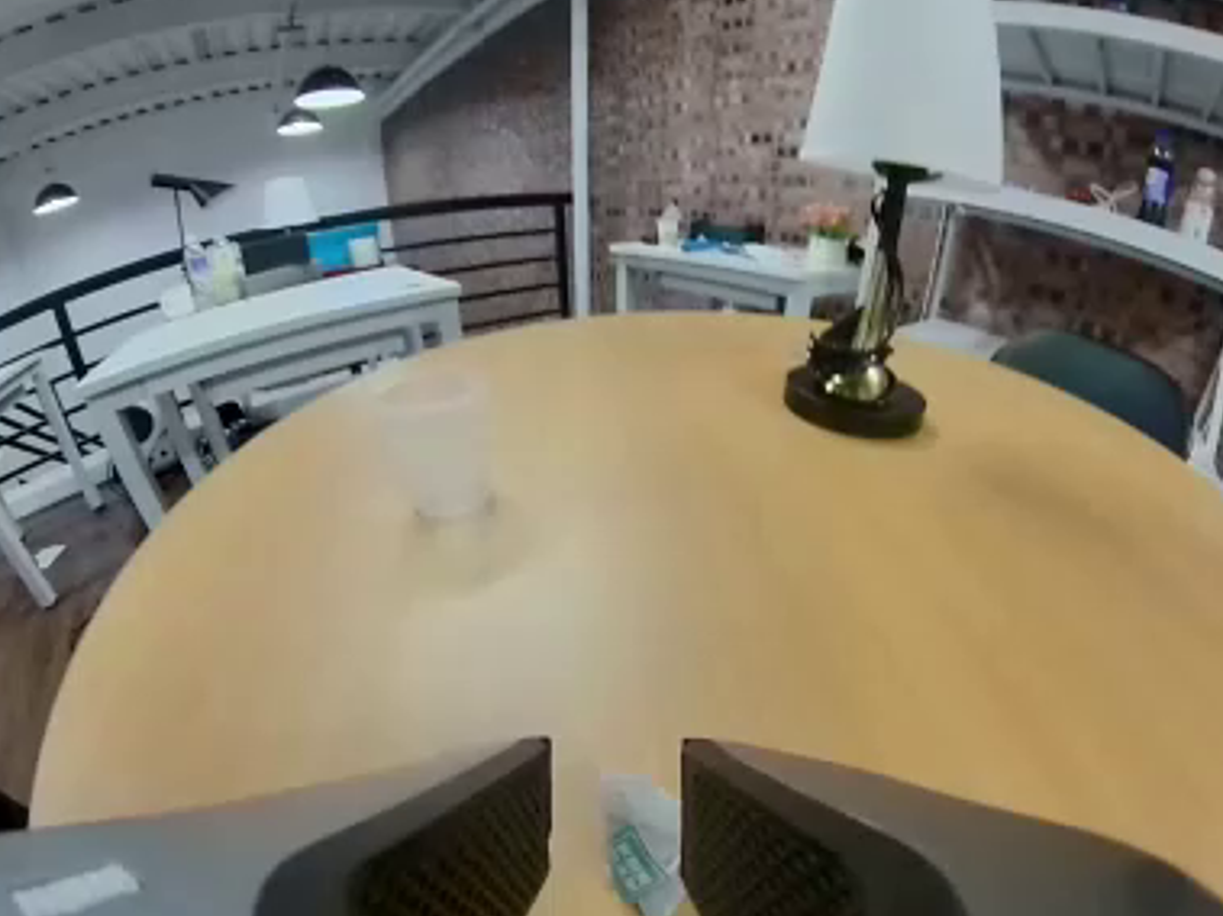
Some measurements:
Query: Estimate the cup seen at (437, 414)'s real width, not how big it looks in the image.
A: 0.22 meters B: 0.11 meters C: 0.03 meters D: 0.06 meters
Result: D
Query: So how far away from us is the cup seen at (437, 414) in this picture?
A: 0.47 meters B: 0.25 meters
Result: B
